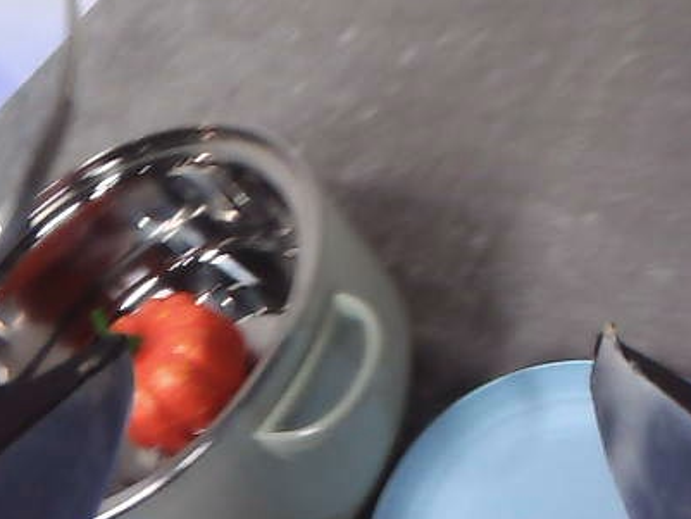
To line the gripper up with the orange-red pumpkin located at column 183, row 364, it needs to move 9 cm to the left.
To line up on the orange-red pumpkin located at column 183, row 364, the camera view shows the gripper should go down.
Looking through the camera, the orange-red pumpkin located at column 183, row 364 is about 39 cm away.
